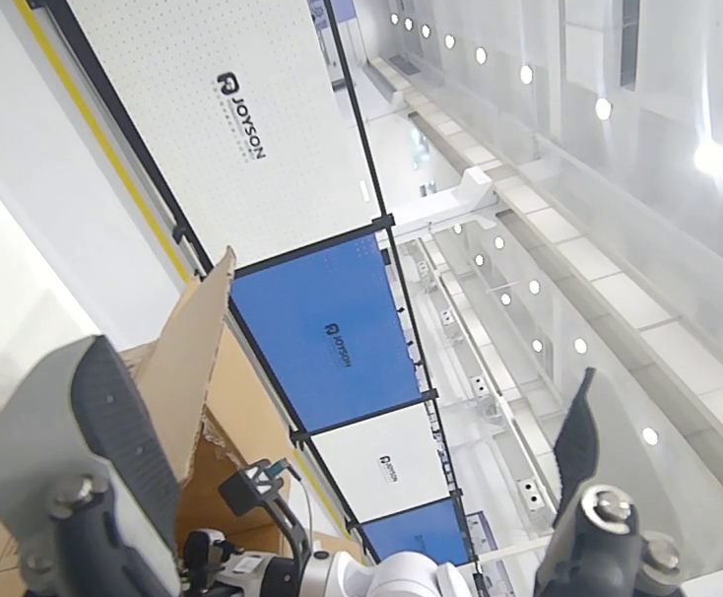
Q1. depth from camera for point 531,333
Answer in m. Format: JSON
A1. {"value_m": 10.748}

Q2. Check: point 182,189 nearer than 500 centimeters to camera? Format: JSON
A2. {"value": true}

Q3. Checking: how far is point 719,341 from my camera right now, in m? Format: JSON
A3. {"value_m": 8.126}

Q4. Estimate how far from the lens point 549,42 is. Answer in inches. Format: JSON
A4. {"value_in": 380.2}

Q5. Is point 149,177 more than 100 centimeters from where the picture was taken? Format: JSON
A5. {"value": true}

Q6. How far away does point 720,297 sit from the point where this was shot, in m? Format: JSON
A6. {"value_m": 7.947}

